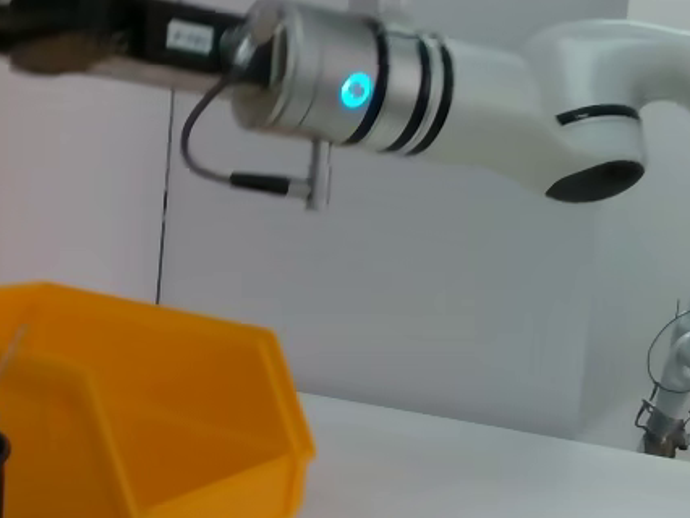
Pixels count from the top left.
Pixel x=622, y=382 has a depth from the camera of 102.2 inches.
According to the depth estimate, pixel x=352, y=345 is 34.6 inches from the camera.
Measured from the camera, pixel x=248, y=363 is 21.1 inches away.
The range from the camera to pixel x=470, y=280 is 33.2 inches.
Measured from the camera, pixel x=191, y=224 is 36.0 inches away.
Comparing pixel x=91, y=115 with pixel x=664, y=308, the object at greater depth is pixel x=664, y=308.
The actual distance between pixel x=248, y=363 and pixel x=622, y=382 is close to 87.4 inches.
